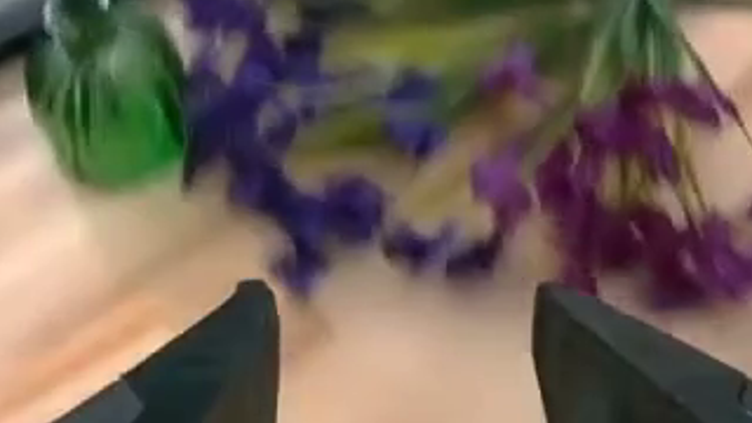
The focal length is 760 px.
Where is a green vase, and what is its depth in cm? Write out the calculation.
Pixel: (106, 64)
Edge pixels: (84, 6), (132, 183)
Size in pixels = √((132 - 84)² + (183 - 6)²) = 183 px
Actual size ≈ 7.8 cm
Distance from the camera = focal length × actual size / size in pixels = 760 × 7.8 / 183 = 32.4 cm
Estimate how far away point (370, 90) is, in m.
0.339
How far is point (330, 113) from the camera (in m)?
0.337
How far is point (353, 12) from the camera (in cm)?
38.7
